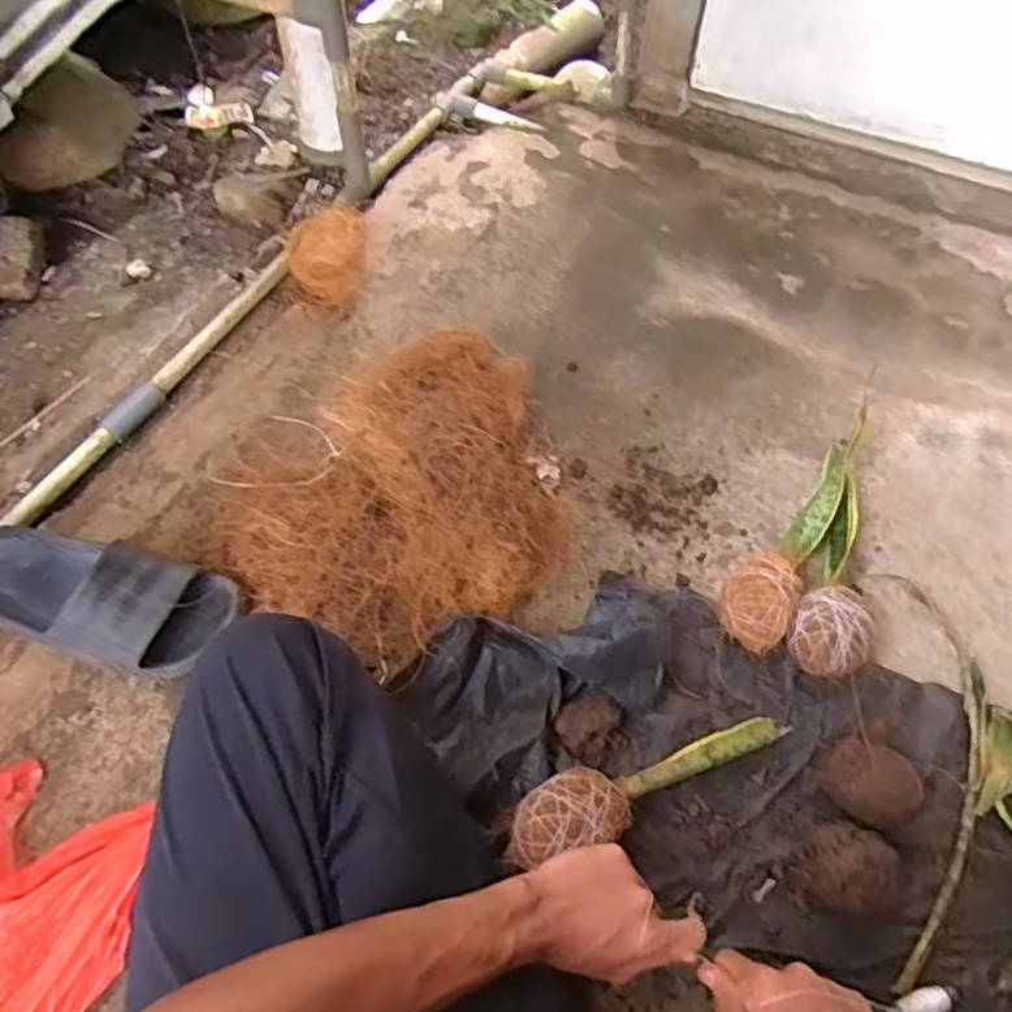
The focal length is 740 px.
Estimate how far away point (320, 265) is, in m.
0.85
